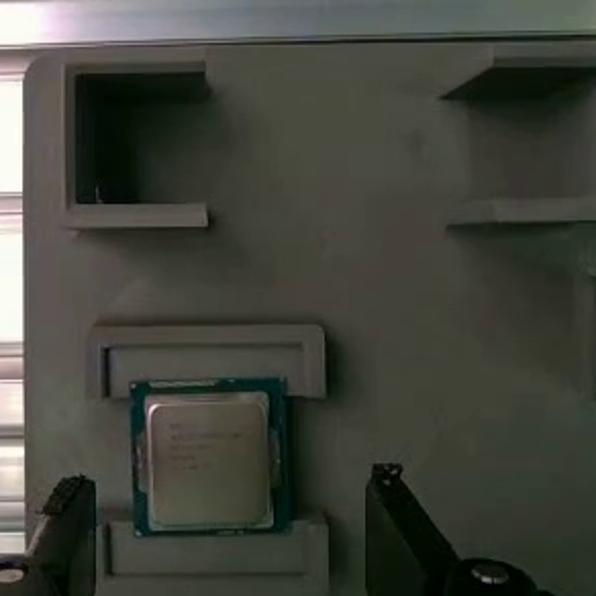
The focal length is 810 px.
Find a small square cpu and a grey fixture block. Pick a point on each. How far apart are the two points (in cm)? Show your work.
Small square cpu: pixel (211, 462), depth ≈ 19.2 cm
Grey fixture block: pixel (160, 352), depth ≈ 19.8 cm
Gap across the image ≈ 2.8 cm
Depth gap = 19.8 - 19.2 = 0.6 cm
Distance = √(gap across the image² + depth gap²) = √(2.8² + 0.6²) = 2.9 cm
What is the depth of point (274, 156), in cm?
20.9
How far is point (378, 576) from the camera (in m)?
0.13
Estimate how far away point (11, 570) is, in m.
0.11
